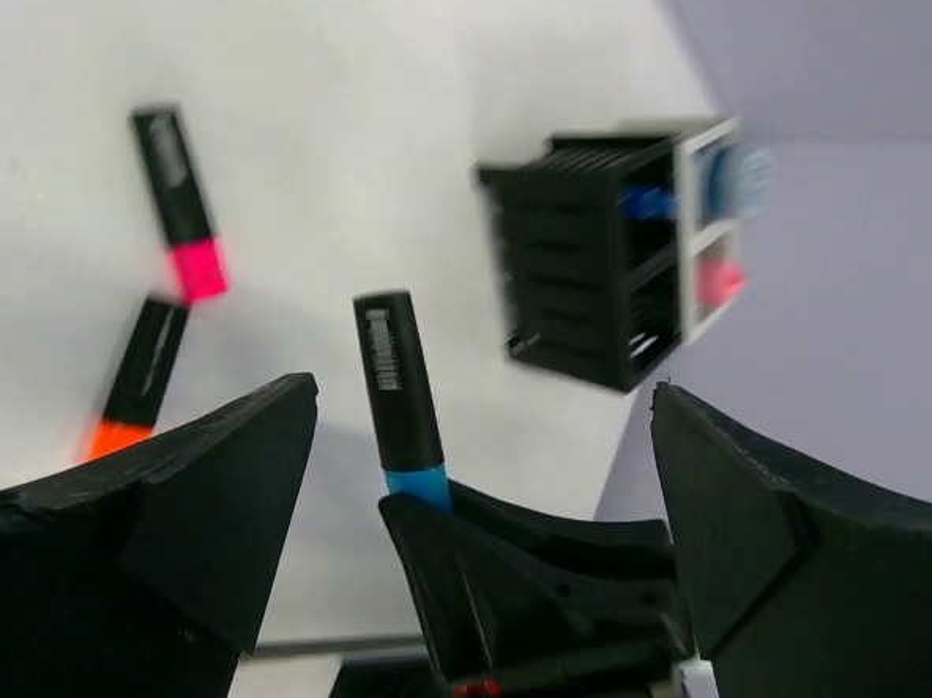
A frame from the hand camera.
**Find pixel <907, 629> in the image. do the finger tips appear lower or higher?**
higher

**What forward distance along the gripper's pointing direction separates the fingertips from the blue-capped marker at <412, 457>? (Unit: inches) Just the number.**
1.5

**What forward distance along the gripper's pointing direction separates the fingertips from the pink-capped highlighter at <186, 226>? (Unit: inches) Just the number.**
6.7

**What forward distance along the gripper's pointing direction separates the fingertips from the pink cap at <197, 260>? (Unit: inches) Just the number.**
6.3

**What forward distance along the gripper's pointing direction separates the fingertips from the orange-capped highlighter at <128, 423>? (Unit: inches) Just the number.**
3.4

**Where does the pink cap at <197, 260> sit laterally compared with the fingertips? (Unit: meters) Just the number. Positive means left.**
+0.165

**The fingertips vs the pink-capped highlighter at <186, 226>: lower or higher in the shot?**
lower

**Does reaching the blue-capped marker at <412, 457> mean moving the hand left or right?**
left

